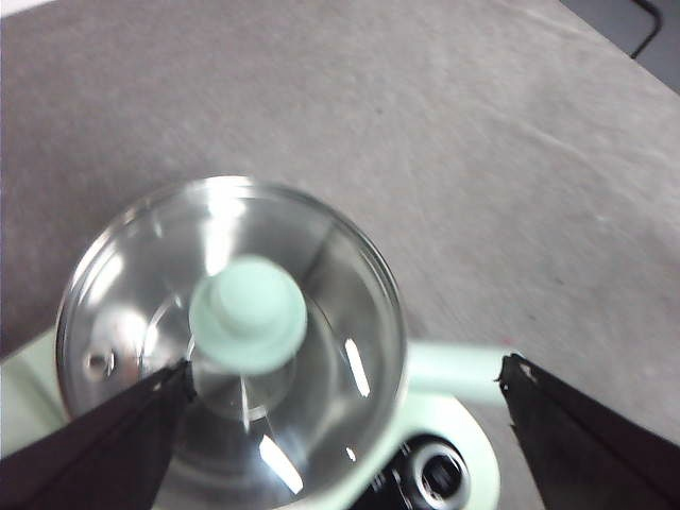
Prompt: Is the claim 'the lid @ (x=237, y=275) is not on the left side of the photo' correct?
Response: no

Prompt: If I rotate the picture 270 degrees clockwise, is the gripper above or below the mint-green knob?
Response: above

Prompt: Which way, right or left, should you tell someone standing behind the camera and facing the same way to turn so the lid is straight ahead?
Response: left

